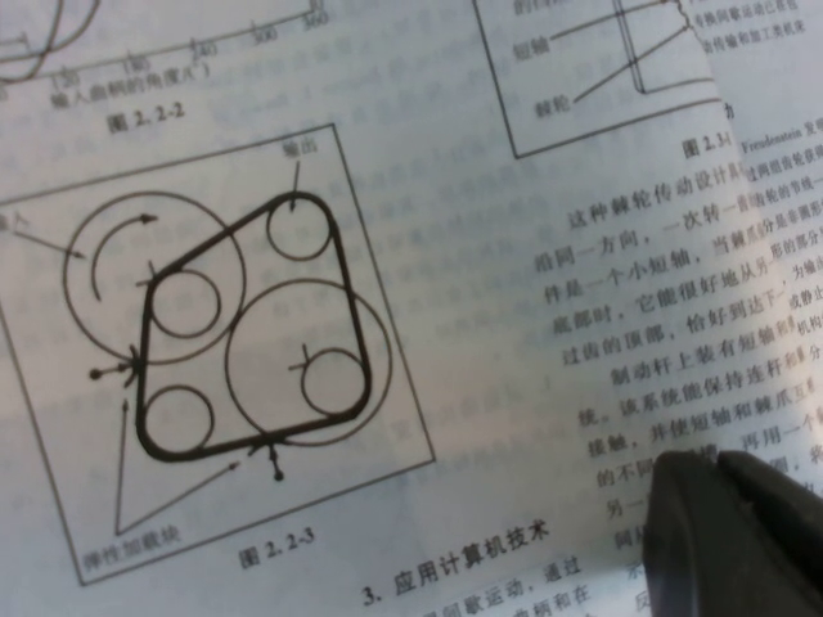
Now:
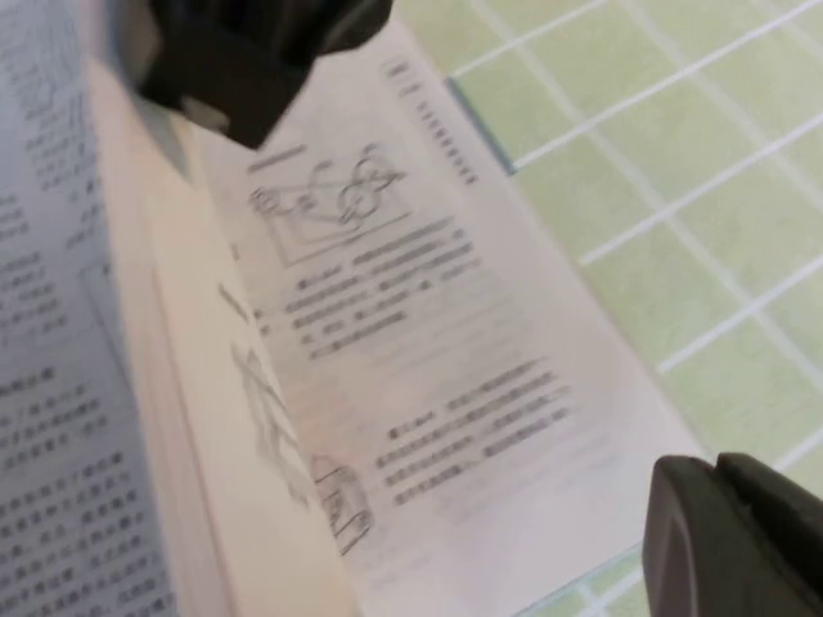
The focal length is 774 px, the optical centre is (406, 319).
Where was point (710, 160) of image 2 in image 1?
out of view
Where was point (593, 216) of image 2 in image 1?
out of view
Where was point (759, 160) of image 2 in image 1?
out of view
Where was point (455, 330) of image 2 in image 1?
out of view
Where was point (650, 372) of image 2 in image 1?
out of view
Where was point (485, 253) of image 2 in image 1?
out of view
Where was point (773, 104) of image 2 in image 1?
out of view
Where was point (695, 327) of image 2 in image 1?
out of view
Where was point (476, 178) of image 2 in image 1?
out of view
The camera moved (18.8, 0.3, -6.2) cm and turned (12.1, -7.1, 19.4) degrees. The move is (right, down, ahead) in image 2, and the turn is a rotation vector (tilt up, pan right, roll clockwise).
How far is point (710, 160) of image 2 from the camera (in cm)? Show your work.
Same point in image 1: out of view, so can't triangulate
Depth by eye ≈ 27.3 cm
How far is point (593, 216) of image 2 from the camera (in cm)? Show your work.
Same point in image 1: out of view, so can't triangulate
Depth by eye ≈ 25.2 cm
